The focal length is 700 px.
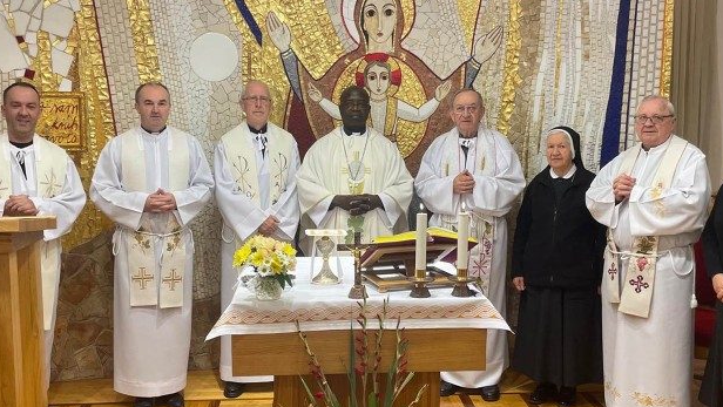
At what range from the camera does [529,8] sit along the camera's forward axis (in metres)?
5.87

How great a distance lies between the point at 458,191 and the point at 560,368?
146 centimetres

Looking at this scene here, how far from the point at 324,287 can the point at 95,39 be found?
3427 millimetres

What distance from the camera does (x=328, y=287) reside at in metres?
3.27

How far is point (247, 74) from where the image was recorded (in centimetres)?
586

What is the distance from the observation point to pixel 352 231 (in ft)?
12.0

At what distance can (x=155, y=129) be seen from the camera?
5137mm

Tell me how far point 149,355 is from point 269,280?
2364mm

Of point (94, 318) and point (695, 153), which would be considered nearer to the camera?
point (695, 153)

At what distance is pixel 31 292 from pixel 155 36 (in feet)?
11.7

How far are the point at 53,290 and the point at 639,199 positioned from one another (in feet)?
12.8

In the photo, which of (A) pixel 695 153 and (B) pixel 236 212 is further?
(B) pixel 236 212

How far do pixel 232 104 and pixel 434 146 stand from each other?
1.72m

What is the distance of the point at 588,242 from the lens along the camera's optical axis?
489 cm

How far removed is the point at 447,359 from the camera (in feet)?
10.2

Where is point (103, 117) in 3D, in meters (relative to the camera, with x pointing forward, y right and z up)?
(5.61, -2.05, 0.68)

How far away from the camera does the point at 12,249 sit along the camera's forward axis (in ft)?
7.04

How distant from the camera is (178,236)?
199 inches

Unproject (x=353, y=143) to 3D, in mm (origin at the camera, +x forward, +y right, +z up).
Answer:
(5501, -60, 470)

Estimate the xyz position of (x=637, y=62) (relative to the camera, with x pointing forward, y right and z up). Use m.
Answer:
(5.17, 2.05, 1.04)
